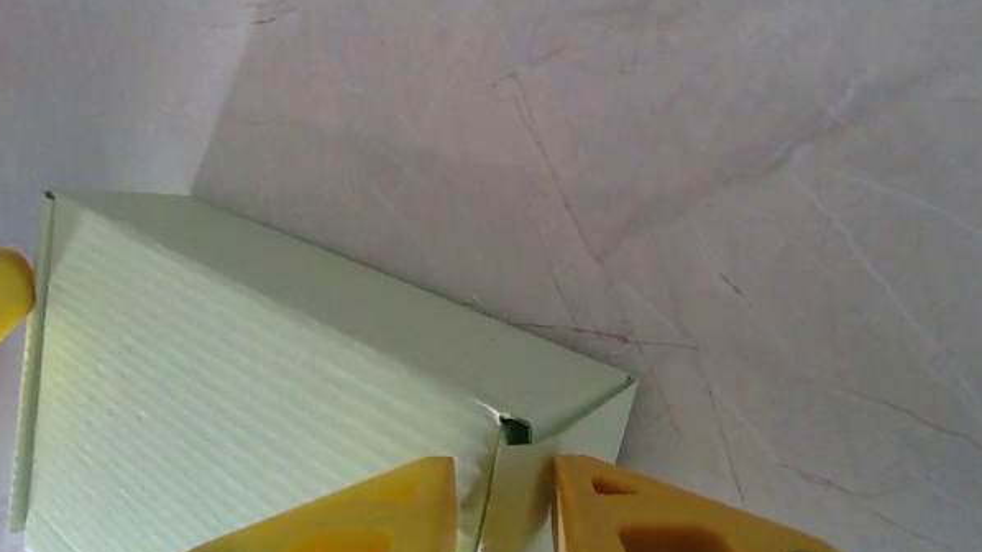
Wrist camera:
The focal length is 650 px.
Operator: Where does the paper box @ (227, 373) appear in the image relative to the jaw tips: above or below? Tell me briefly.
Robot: The paper box @ (227, 373) appears above the jaw tips in the image.
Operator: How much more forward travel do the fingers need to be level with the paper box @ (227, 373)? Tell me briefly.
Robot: It's 38 mm.
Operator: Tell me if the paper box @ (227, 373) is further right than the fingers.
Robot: No.
